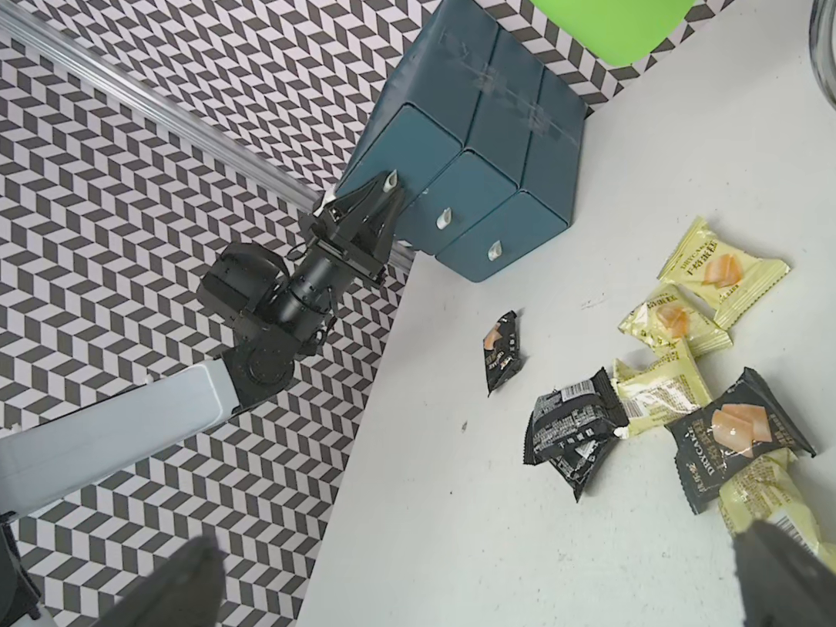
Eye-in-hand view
What's the distance between the black cookie packet seen at x=576, y=416 and the teal drawer seen at x=468, y=190 (cm)? Digits only.
Answer: 26.1
Does the teal drawer seen at x=468, y=190 fit in 9 cm of space side to side? (yes/no)
Answer: yes
whats closer to the camera the black cookie packet seen at x=576, y=416 or the teal drawer seen at x=468, y=190
Answer: black cookie packet
